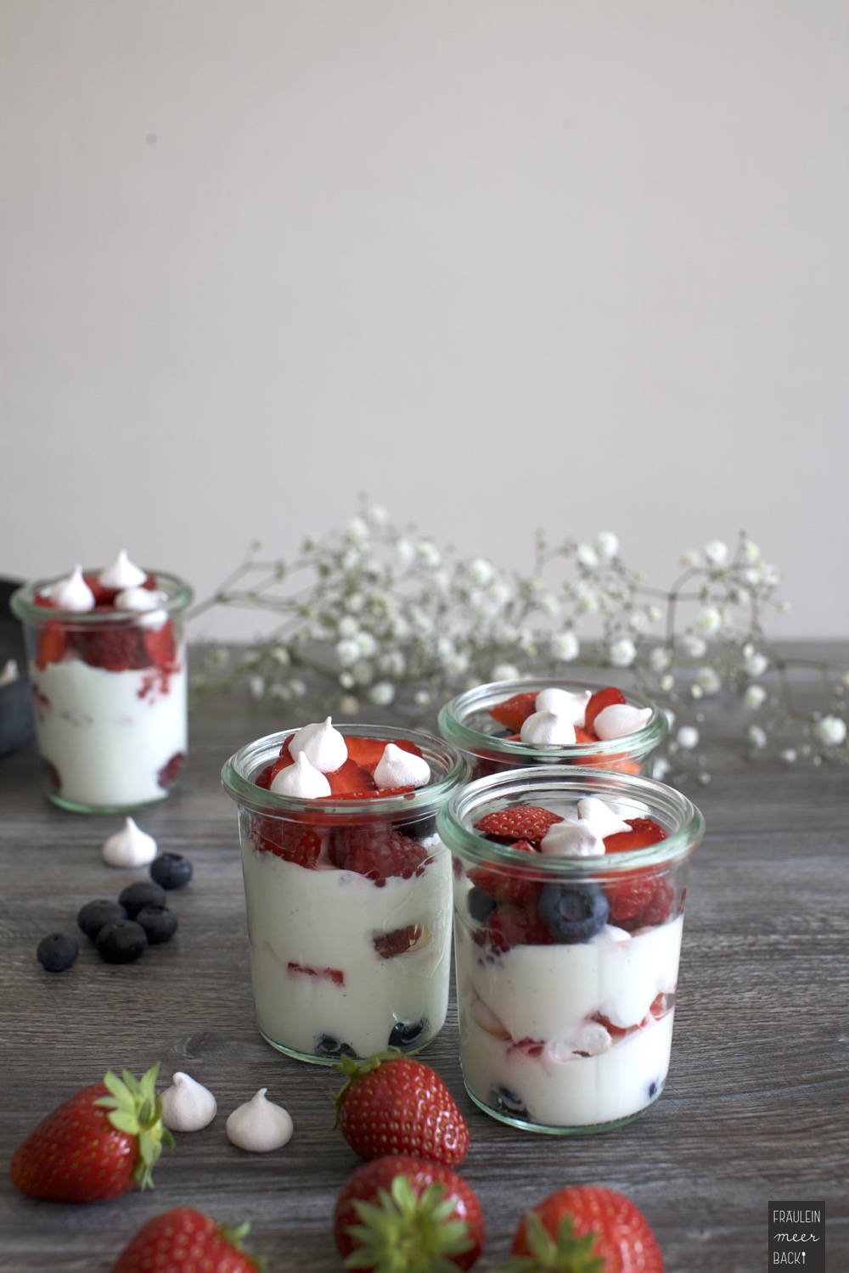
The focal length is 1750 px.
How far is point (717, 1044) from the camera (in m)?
0.51
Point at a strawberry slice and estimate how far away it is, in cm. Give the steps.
Pixel: (518, 824)
Edges: (475, 827), (561, 820)
Span in the image = √((561 − 475)² + (827 − 820)²) = 86 px
Physical span ≈ 2.4 cm
Distance = focal length × physical span / span in the image = 1750 × 2.4 / 86 = 48.8 cm
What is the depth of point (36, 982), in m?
0.55
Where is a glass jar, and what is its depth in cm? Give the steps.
Pixel: (568, 950)
Edges: (560, 1133), (573, 769)
Span in the image = √((573 − 560)² + (1133 − 769)²) = 364 px
Physical span ≈ 9.6 cm
Distance = focal length × physical span / span in the image = 1750 × 9.6 / 364 = 46.2 cm
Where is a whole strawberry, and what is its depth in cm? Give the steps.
Pixel: (94, 1142)
Edges: (18, 1188), (160, 1101)
Span in the image = √((160 − 18)² + (1188 − 1101)²) = 167 px
Physical span ≈ 4.2 cm
Distance = focal length × physical span / span in the image = 1750 × 4.2 / 167 = 44.0 cm
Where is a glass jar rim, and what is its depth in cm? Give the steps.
Pixel: (576, 788)
Edges: (436, 816), (704, 821)
Span in the image = √((704 − 436)² + (821 − 816)²) = 268 px
Physical span ≈ 7.5 cm
Distance = focal length × physical span / span in the image = 1750 × 7.5 / 268 = 49.0 cm
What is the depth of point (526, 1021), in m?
0.46
